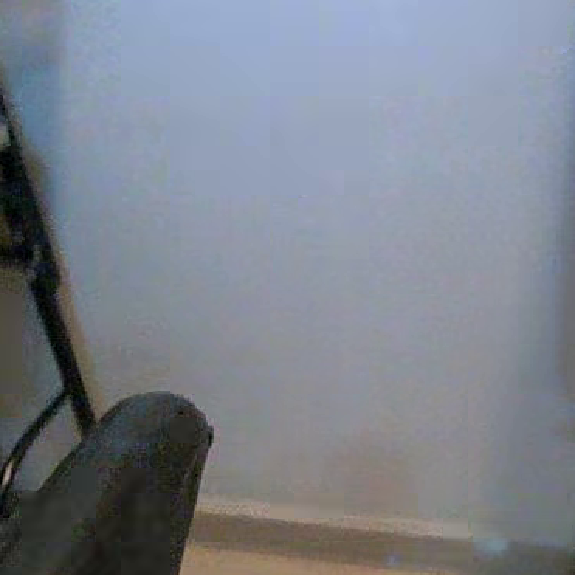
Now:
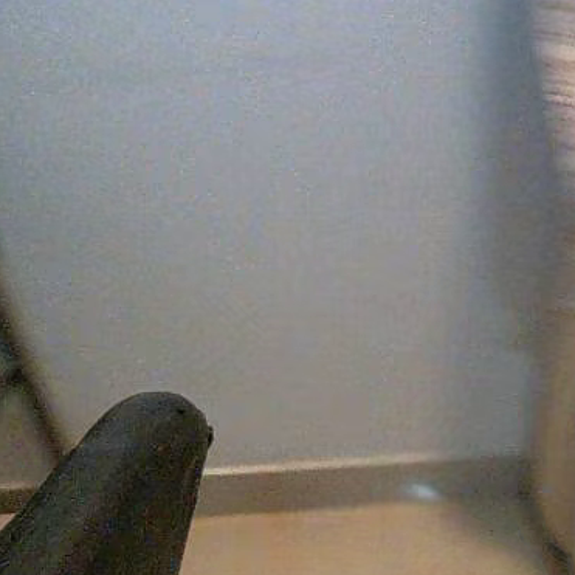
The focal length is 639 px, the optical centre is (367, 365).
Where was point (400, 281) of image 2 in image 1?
[457, 353]
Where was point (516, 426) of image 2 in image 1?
[568, 518]
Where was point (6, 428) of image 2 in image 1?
[60, 442]
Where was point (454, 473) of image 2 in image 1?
[495, 554]
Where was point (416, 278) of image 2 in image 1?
[474, 352]
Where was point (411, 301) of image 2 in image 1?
[466, 375]
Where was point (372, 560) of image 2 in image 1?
out of view
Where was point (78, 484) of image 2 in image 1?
on the gripper
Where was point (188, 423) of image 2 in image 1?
on the gripper
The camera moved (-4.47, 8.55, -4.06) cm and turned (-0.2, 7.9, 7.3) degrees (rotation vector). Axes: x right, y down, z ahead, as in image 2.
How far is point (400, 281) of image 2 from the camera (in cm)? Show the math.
In image 1: (457, 353)
Lens distortion: small
Corrected for the turn = (457, 353) rotated by (0.2, -7.9, -7.3) degrees = (366, 345)
Disparity in y = 345 − 281 = 64 px
Pixels from centre = 345 − 365 = -20 px
Depth = (focal length × move down − pixels from centre × move ahead) / disparity = (639 × 8.55 − (-20) × (-4.06)) / 64 = (5463.45 − 81.2) / 64 = 5382.25 / 64 = 84.1 cm
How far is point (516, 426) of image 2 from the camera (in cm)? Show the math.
In image 1: (568, 518)
Lens distortion: small
Corrected for the turn = (568, 518) rotated by (0.2, -7.9, -7.3) degrees = (492, 490)
Disparity in y = 490 − 426 = 64 px
Pixels from centre = 490 − 365 = 125 px
Depth = (focal length × move down − pixels from centre × move ahead) / disparity = (639 × 8.55 − 125 × (-4.06)) / 64 = (5463.45 − (-507.5)) / 64 = 5970.95 / 64 = 93.3 cm
